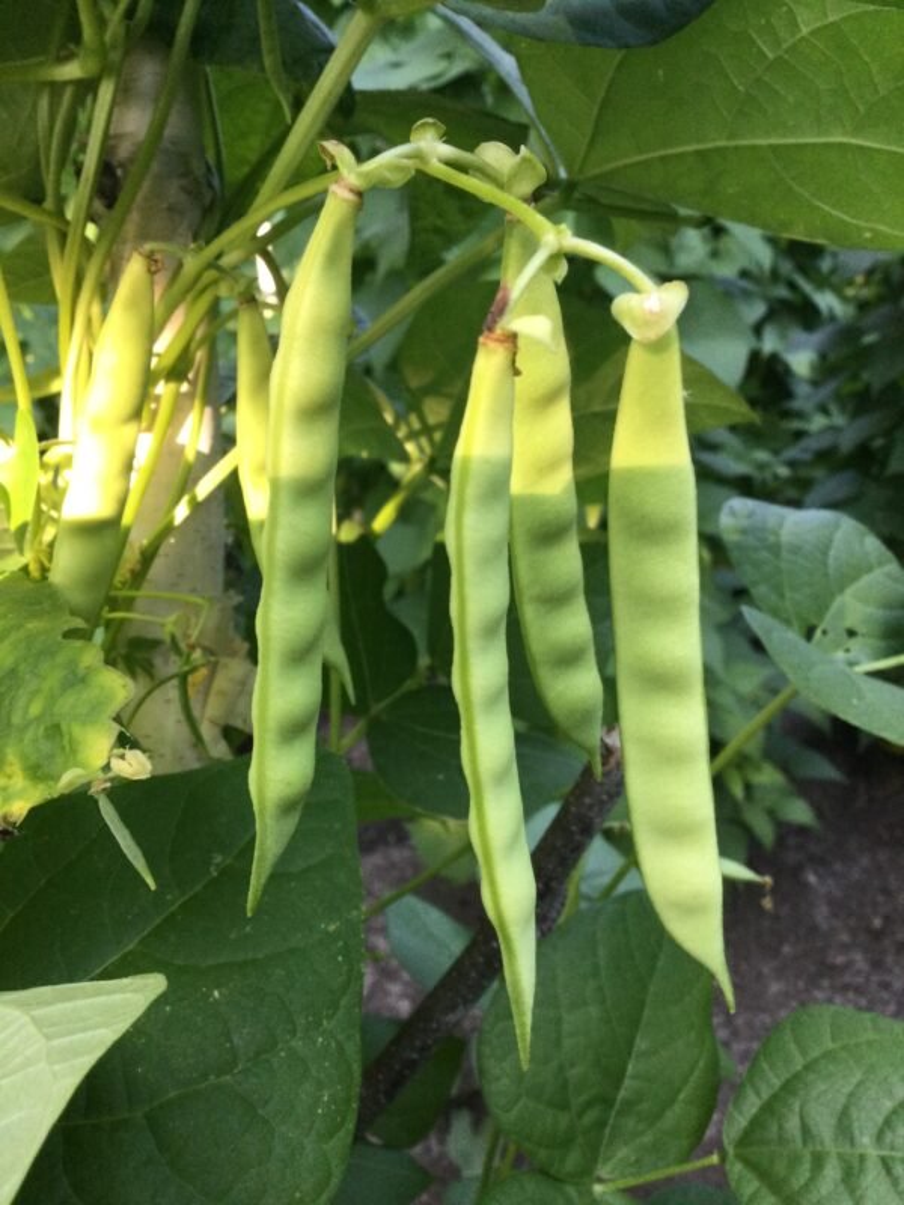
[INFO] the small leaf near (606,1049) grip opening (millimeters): 54
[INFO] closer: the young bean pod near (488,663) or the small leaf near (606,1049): young bean pod
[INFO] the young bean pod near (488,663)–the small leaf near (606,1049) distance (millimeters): 139
